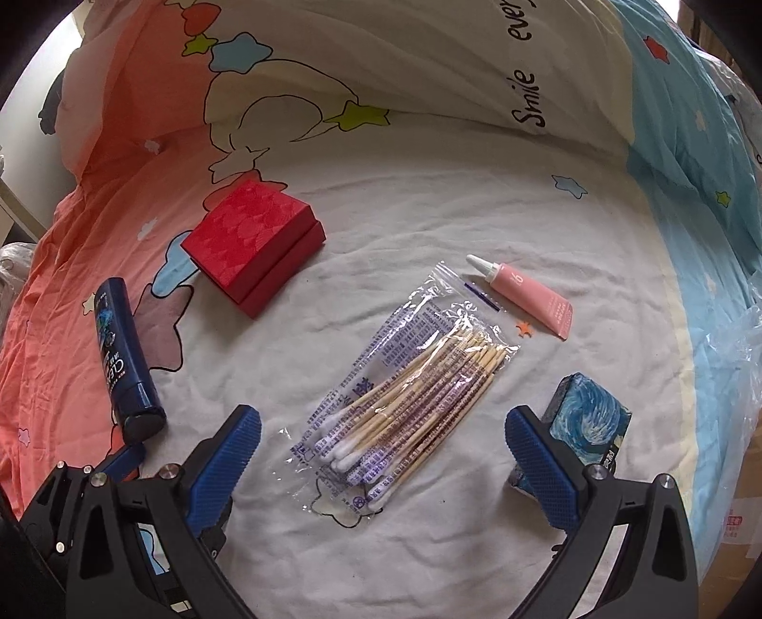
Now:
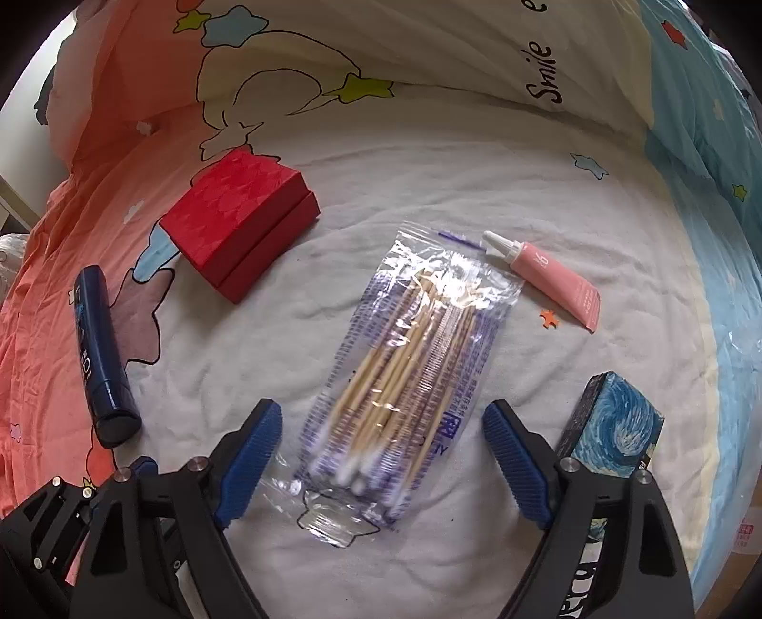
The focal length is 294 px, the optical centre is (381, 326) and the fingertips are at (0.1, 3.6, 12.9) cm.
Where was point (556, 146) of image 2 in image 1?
[538, 169]
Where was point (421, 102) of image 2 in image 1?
[414, 130]
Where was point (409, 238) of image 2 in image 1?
[402, 263]
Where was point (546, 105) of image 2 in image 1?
[531, 129]
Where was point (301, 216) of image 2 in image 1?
[310, 243]
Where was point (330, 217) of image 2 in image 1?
[335, 243]
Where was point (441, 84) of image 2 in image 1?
[433, 112]
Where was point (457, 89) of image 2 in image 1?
[448, 117]
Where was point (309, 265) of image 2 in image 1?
[318, 286]
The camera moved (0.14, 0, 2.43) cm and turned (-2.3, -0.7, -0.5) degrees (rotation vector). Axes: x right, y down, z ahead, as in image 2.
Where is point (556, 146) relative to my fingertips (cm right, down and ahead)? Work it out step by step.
Match in image 1: (538, 169)
Lens distortion: too large to triangulate
Depth by eye ≈ 16.1 cm
Right of the camera ≈ 13.2 cm
Down from the camera ≈ -13.5 cm
Offset = (right, down, depth) − fingertips = (13.2, -13.5, 16.1) − (0.1, 3.6, 12.9) = (13.1, -17.1, 3.2) cm
Between the fingers? no
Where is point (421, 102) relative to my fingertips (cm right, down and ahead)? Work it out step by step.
Match in image 1: (414, 130)
Lens distortion: too large to triangulate
Depth by eye ≈ 18.5 cm
Right of the camera ≈ 3.2 cm
Down from the camera ≈ -18.2 cm
Offset = (right, down, depth) − fingertips = (3.2, -18.2, 18.5) − (0.1, 3.6, 12.9) = (3.1, -21.8, 5.6) cm
Between the fingers? no
